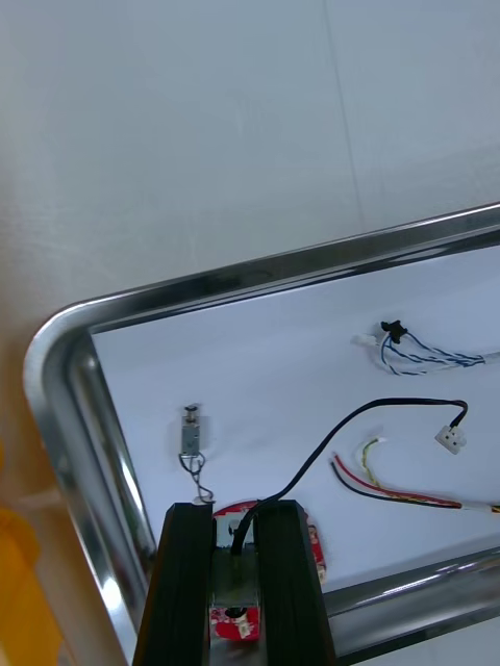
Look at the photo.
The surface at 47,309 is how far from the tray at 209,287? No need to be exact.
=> 9 cm
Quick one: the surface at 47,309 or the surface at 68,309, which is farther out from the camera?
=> the surface at 47,309
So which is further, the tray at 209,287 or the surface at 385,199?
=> the surface at 385,199
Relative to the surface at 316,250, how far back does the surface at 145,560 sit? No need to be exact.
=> 5 cm
